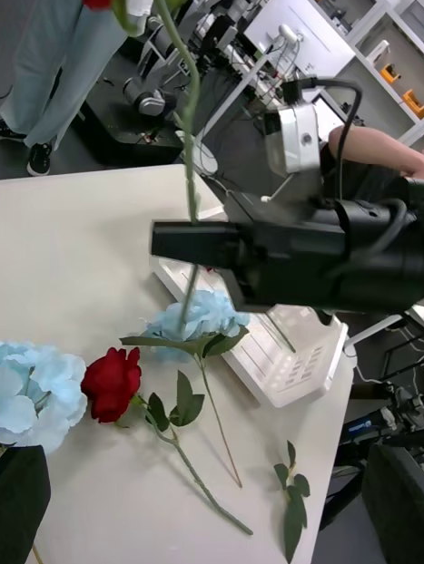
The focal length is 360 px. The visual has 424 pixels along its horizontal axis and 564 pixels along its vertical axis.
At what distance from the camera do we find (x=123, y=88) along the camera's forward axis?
2.322 meters

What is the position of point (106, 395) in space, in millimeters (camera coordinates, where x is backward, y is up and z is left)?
(-399, -129, 119)

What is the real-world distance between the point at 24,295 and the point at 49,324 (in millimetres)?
49

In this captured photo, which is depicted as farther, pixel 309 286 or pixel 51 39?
pixel 51 39

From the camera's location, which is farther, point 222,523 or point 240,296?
point 222,523

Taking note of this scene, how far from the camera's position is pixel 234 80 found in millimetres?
3365

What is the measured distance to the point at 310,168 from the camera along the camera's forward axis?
0.757ft

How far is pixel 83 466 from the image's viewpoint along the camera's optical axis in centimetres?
38.5

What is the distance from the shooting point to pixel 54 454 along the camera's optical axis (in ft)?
1.221

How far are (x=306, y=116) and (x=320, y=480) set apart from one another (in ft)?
2.027

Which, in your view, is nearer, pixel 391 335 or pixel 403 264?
pixel 403 264

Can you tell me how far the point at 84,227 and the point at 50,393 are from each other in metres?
0.346

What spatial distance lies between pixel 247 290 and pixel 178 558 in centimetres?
35.3

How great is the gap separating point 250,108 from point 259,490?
3698mm

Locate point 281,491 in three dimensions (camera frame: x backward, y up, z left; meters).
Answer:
(-0.552, -0.326, -0.109)

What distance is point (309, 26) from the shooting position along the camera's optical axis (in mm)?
2829

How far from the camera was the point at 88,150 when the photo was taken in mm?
2014

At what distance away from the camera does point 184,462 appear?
46.8cm

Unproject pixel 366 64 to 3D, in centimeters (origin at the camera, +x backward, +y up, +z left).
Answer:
(-344.0, 212.3, -150.4)

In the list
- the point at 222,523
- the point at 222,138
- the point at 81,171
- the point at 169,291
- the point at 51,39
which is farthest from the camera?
the point at 222,138

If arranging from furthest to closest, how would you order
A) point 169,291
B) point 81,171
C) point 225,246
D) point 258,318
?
point 81,171 > point 258,318 > point 169,291 > point 225,246

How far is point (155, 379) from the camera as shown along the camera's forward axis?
1.683 feet

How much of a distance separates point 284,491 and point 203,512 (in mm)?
166
